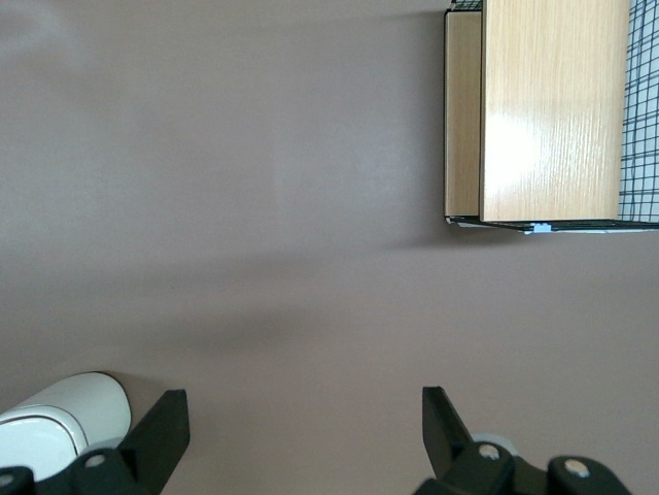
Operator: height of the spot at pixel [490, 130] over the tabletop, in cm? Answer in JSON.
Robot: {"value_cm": 14.7}
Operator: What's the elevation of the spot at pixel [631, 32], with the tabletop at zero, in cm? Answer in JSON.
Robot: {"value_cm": 14.4}
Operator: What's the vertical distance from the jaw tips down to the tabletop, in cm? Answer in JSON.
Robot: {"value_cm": 45.2}
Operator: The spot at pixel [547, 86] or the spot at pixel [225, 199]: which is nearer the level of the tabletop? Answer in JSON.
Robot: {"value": "spot at pixel [225, 199]"}
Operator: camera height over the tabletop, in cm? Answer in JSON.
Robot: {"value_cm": 60.1}
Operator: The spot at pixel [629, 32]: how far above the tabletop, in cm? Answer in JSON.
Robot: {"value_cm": 14.4}
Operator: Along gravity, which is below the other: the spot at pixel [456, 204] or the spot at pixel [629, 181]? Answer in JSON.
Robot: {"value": "spot at pixel [456, 204]"}
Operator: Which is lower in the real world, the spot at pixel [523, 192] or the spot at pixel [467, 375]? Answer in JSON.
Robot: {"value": "spot at pixel [467, 375]"}
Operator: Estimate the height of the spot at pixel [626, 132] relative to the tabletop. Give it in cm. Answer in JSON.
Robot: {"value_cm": 14.8}
